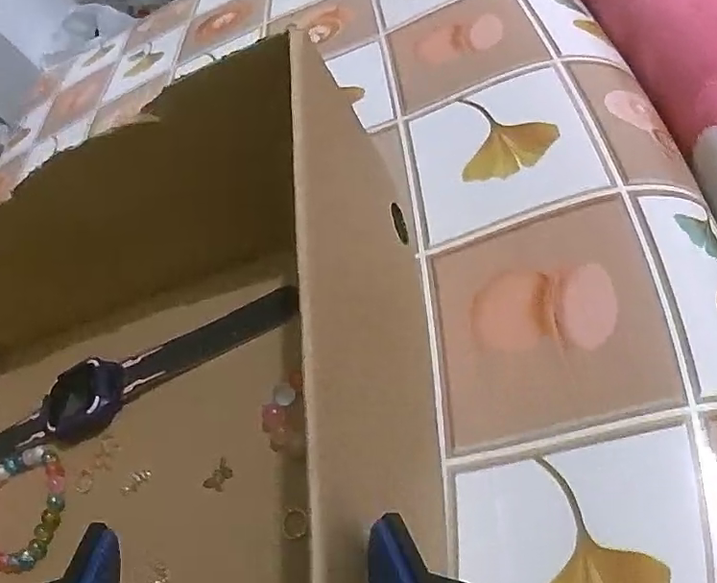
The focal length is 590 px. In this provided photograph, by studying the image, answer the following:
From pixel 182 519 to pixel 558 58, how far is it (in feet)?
0.99

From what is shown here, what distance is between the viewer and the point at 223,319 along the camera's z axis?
287mm

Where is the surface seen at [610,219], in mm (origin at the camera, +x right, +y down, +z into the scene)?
(106, -33, 229)

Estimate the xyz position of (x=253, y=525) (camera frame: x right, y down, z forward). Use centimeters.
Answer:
(-4.2, 9.6, 22.7)

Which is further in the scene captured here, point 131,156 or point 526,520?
point 131,156

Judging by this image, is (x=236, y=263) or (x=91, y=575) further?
(x=236, y=263)

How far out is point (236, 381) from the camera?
0.878 feet

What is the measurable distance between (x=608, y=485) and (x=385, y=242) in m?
0.12

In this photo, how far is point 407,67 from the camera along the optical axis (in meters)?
0.34

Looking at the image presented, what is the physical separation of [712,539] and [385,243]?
0.16 metres

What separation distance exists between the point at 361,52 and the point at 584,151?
0.607 feet

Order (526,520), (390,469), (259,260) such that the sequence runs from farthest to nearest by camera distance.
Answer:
(259,260), (526,520), (390,469)

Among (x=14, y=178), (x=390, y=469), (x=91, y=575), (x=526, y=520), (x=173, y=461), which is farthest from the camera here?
(x=14, y=178)

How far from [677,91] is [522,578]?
246 millimetres

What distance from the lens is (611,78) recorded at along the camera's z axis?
0.912ft

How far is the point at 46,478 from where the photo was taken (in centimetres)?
27.9

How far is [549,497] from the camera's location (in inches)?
7.33

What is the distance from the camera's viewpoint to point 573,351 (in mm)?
209

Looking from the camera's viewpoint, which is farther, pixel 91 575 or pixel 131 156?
pixel 131 156

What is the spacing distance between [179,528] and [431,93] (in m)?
0.26

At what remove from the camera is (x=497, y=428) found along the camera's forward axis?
209mm

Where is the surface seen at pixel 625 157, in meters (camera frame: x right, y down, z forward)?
(0.122, -0.063, 0.243)

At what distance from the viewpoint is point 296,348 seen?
0.26m
